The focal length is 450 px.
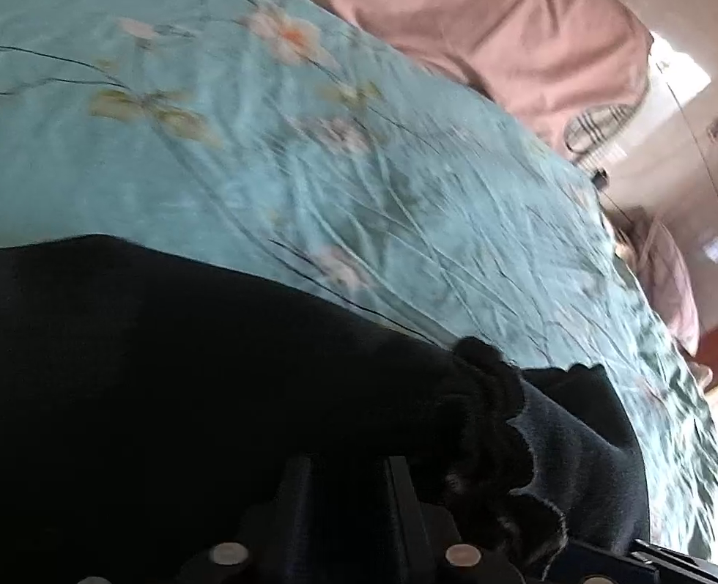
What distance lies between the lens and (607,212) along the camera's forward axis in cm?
135.4

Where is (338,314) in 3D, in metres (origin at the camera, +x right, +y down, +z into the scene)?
(-0.007, 0.008, 0.152)

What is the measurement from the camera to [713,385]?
145.1 centimetres

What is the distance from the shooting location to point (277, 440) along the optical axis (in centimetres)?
11.9

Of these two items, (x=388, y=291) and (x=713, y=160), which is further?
(x=713, y=160)

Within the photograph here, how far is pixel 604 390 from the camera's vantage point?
211mm

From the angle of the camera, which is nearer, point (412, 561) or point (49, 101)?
point (412, 561)

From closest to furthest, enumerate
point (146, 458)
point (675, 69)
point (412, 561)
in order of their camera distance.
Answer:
point (412, 561) < point (146, 458) < point (675, 69)

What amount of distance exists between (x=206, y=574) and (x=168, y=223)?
15.9 cm

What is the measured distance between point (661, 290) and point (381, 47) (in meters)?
1.31

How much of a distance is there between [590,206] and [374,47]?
49.9 cm

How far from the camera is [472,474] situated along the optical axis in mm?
127

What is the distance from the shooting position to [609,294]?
47.2cm

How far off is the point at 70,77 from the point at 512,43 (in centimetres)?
60.8

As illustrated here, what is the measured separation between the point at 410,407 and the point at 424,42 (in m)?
0.57

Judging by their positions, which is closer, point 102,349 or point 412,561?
point 412,561

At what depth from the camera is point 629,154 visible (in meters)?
1.15

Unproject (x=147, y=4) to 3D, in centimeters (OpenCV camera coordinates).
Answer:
(-16.7, -24.2, 28.3)

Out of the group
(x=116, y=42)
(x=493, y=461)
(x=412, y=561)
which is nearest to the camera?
(x=412, y=561)

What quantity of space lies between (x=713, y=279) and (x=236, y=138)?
194.6 centimetres

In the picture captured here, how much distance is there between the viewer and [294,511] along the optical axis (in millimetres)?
85

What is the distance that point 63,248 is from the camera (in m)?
0.12

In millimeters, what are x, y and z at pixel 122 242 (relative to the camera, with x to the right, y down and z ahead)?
(-76, -18, 131)
